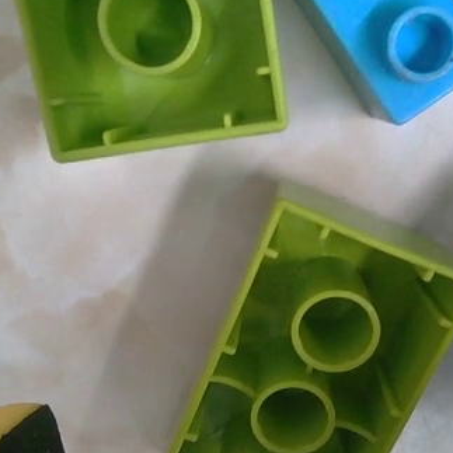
Which image direction, right or left, takes a centred tool toward the upturned lime brick located at x=307, y=383? right
To shove the upturned lime brick located at x=307, y=383 toward the middle of the image, which side of it do you press on, left or right? right
